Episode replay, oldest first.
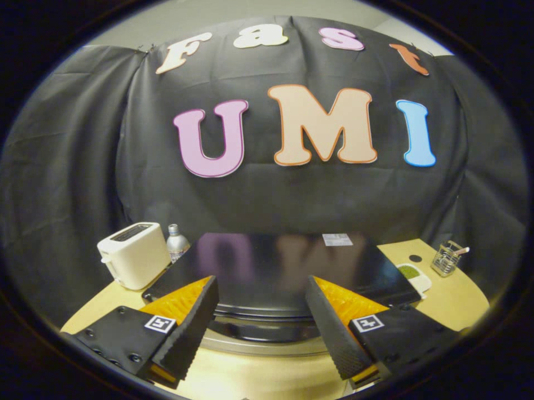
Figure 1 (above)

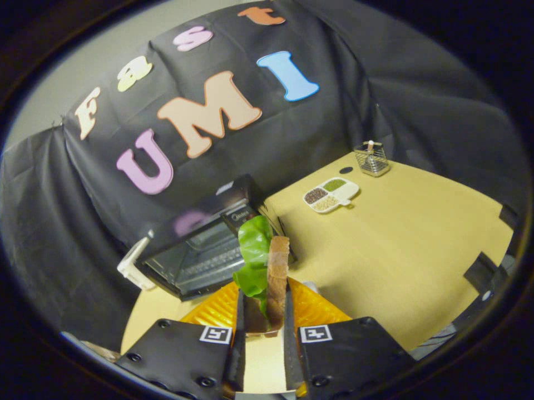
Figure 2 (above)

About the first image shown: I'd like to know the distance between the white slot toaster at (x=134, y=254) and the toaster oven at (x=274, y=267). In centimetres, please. I'd say 38.0 cm.
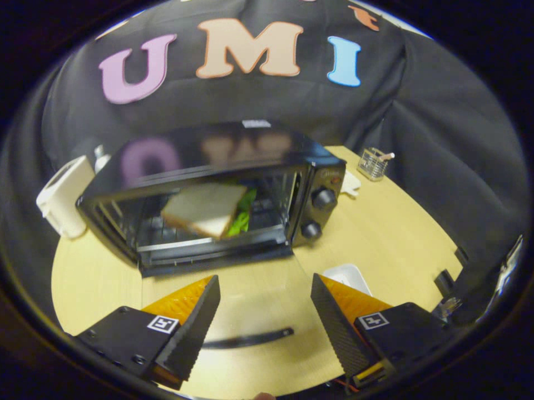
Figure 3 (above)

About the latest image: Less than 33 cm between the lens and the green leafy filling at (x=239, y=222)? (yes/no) yes
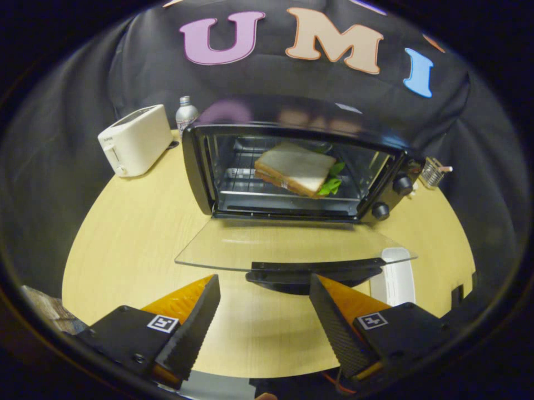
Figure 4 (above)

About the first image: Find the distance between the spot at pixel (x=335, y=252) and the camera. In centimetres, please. Roughly 25.5 cm from the viewpoint.
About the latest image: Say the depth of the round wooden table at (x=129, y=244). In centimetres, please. Approximately 26.6 cm.
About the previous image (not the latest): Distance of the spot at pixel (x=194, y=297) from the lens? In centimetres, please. Close to 9.8 cm.
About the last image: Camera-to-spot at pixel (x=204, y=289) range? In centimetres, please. Roughly 10.9 cm.
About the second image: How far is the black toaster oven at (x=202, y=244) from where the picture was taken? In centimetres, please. Around 55.2 cm.
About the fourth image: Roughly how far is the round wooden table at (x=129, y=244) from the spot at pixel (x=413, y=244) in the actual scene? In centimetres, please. roughly 59.5 cm
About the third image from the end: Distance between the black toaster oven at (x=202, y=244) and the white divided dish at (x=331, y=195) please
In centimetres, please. My estimate is 44.6 cm.
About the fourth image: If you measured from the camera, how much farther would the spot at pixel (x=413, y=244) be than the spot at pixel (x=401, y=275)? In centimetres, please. The spot at pixel (x=413, y=244) sits 9.1 cm further back.
